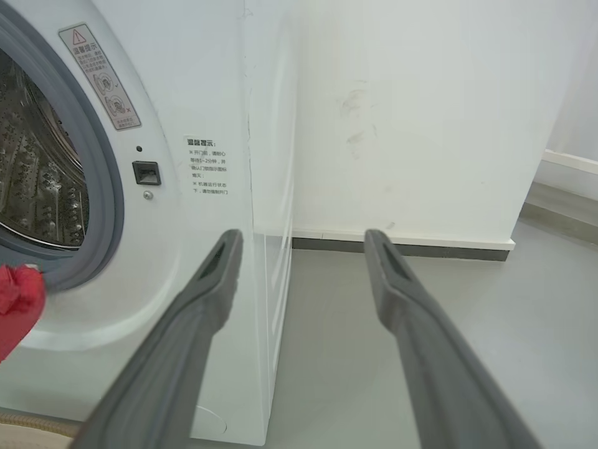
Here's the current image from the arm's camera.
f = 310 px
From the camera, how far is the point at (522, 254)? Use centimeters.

102.8 centimeters

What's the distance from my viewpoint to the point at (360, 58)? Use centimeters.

74.3 centimeters

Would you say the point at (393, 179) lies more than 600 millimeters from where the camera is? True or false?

true

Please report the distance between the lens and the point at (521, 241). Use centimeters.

109.6 centimeters

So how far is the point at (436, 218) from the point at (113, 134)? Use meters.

0.886 meters

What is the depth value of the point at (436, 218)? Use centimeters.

93.3 centimeters

